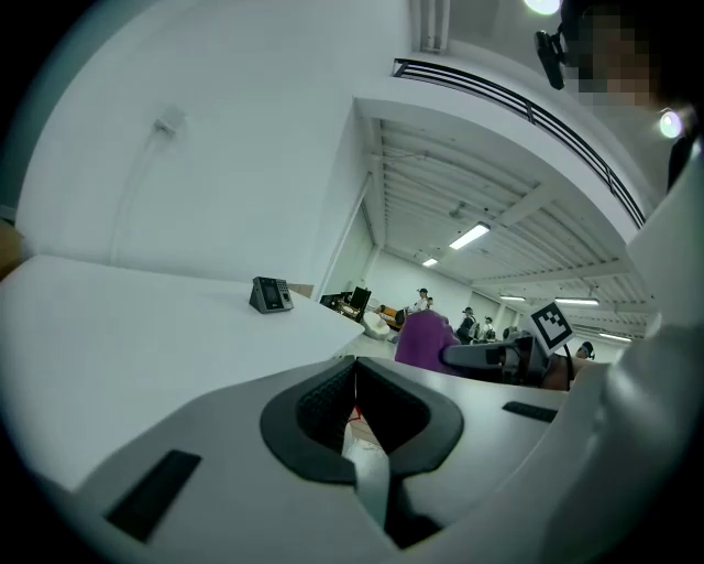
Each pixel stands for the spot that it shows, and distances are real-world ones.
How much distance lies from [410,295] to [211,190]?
15.602ft

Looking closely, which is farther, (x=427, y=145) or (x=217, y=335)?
(x=427, y=145)

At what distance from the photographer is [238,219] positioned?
718 mm

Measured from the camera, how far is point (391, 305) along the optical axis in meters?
4.676

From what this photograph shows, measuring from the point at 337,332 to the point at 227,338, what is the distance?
1.336 ft

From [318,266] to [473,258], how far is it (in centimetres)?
392.8

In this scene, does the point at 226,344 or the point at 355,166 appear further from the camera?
the point at 355,166

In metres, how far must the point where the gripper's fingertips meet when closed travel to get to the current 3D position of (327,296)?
3.487

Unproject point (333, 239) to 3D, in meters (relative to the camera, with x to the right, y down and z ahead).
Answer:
(-0.241, -0.511, 2.016)

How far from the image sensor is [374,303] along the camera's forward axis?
4.697m

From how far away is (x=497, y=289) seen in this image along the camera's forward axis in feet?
13.293

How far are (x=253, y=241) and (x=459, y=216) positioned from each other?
2343 millimetres

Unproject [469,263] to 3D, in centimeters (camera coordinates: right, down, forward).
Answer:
(325.2, -47.5, 410.5)

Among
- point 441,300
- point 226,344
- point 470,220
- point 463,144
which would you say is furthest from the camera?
point 441,300

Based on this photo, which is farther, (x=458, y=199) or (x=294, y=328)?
(x=458, y=199)

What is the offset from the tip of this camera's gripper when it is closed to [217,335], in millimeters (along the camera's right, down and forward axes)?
(-320, 72, 199)

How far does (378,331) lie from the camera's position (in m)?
4.636

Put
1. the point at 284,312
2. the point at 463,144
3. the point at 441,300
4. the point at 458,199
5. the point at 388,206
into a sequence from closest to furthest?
the point at 284,312
the point at 463,144
the point at 458,199
the point at 388,206
the point at 441,300

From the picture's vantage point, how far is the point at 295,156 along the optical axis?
2.848ft

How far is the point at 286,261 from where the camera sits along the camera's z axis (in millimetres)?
1276

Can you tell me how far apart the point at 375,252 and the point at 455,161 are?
337.6 centimetres

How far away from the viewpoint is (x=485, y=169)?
4.431 ft

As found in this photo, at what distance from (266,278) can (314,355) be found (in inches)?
13.69

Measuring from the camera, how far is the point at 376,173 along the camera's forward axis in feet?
6.954

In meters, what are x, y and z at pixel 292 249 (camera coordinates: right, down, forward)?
(-0.494, -0.252, 1.283)

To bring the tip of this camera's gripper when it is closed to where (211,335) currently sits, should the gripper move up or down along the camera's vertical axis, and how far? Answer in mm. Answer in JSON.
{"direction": "down", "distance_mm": 70}

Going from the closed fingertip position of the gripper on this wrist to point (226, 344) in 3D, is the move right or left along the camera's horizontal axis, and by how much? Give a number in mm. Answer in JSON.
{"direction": "left", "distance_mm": 286}
